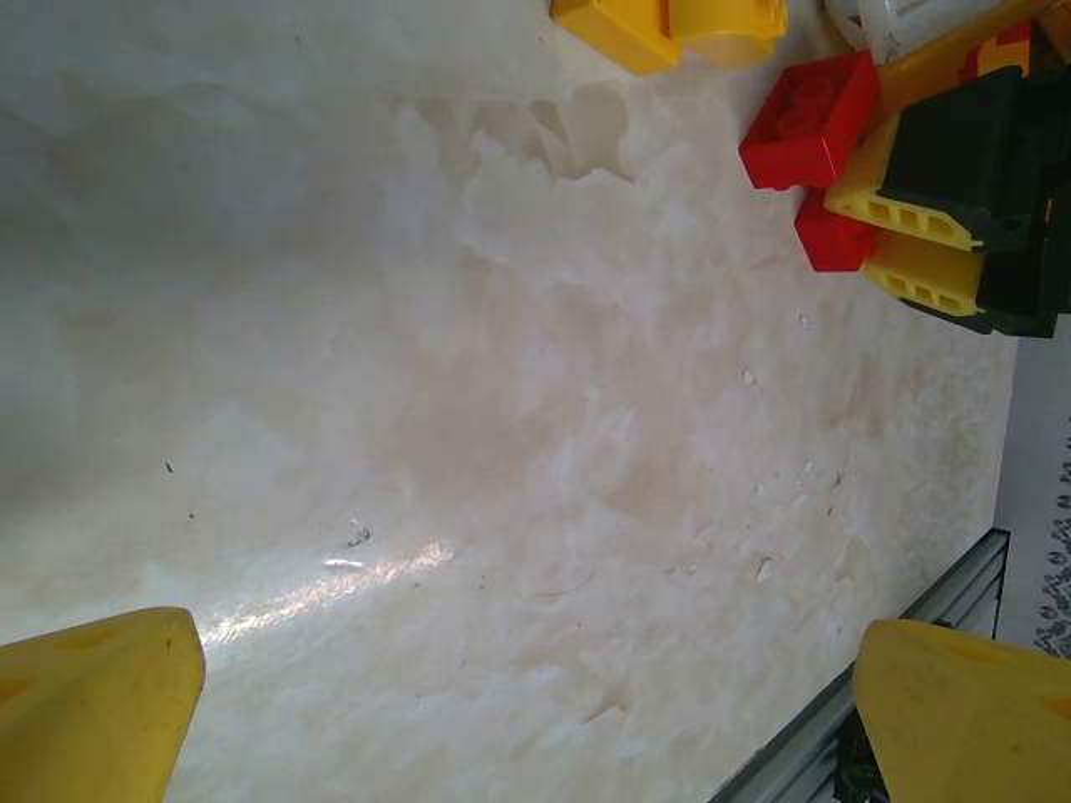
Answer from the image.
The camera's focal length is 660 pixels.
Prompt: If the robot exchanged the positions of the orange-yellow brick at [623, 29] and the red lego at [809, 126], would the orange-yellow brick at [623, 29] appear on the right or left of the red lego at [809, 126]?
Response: Right.

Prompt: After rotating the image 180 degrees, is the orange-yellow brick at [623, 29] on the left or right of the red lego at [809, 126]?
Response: Right.

